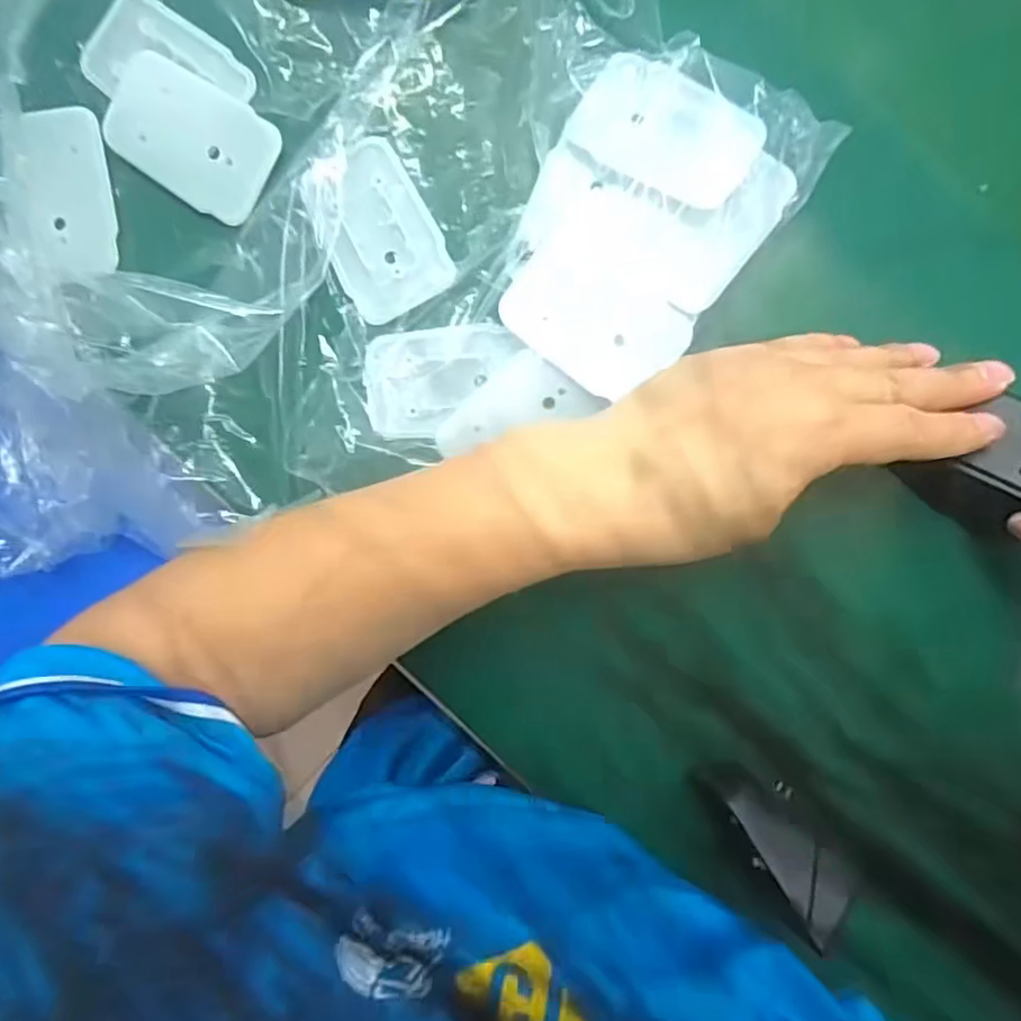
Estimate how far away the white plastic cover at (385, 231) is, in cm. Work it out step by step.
Endpoints: (351, 147), (435, 296)
True span ≈ 7.0 cm
Span in pixels = √((435 − 351)² + (296 − 147)²) = 171 px
Focal length ≈ 670 px
Depth = focal length × true span ÷ span in pixels = 670 × 7.0 ÷ 171 = 27.4 cm
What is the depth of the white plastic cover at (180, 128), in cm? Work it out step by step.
Endpoints: (112, 96), (266, 181)
True span ≈ 7.2 cm
Span in pixels = √((266 − 112)² + (181 − 96)²) = 176 px
Depth = focal length × true span ÷ span in pixels = 670 × 7.2 ÷ 176 = 27.4 cm
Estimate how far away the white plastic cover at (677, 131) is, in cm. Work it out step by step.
Endpoints: (589, 87), (745, 177)
True span ≈ 6.9 cm
Span in pixels = √((745 − 589)² + (177 − 87)²) = 180 px
Depth = focal length × true span ÷ span in pixels = 670 × 6.9 ÷ 180 = 25.7 cm
